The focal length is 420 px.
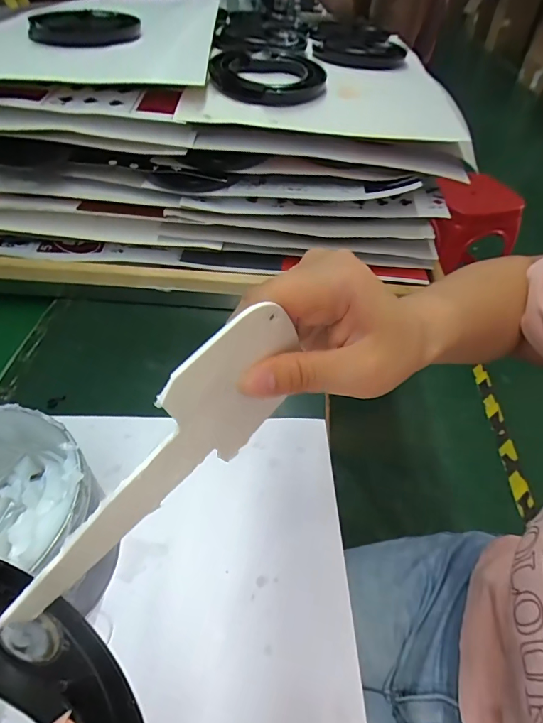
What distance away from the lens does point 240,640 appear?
287mm

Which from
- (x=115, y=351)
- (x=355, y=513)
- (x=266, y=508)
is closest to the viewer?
(x=266, y=508)

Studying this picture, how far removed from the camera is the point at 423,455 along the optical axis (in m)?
1.267

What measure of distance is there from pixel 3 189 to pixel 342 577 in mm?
537

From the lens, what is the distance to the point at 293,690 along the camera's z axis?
0.889 feet

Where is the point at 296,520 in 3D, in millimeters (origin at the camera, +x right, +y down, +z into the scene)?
(20, 129, 339)

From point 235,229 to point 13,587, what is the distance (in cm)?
39.5

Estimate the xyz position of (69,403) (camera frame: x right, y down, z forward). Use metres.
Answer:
(-0.198, 0.041, 0.409)

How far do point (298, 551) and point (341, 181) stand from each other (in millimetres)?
382

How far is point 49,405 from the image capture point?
40.2 centimetres

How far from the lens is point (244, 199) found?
467mm

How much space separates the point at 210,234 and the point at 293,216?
3.83 inches

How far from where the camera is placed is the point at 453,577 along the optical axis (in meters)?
0.419

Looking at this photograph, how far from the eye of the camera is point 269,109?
433mm

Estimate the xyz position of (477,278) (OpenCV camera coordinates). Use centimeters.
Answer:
(15.6, -6.3, 31.6)

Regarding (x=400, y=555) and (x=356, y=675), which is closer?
(x=356, y=675)

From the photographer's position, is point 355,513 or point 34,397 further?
point 355,513

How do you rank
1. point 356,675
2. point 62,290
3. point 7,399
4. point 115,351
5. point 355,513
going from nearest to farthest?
point 356,675 < point 7,399 < point 115,351 < point 62,290 < point 355,513

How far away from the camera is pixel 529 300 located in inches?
12.29

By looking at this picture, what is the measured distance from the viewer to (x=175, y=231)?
477 mm

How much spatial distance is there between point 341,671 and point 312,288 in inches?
10.19

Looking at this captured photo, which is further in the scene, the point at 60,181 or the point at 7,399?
the point at 60,181

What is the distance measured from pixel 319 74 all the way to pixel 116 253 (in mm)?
318
